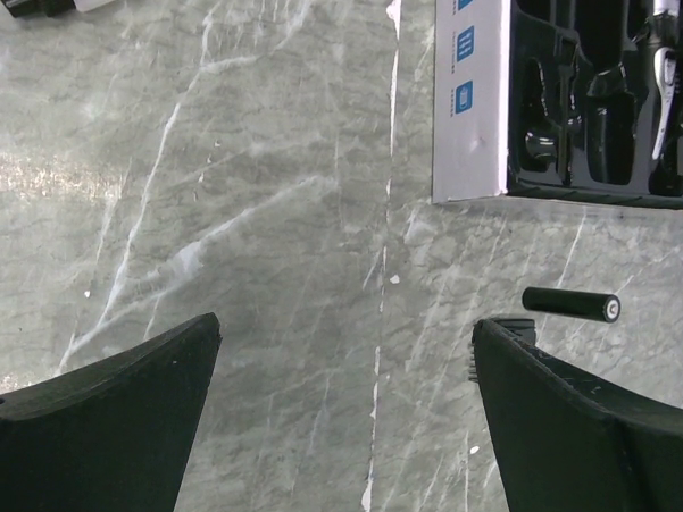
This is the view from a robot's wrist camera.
Query: Against the cylinder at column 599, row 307, is the white box at column 473, row 27 positioned right or left in this shot?
Result: left
Query: If the cylinder were slid to the white box at column 473, row 27, which way would it move in the image, down or up?
Result: up
Query: Does a 10 cm forward stroke of the gripper carry the fingertips past the white box at column 473, row 27?
Result: no
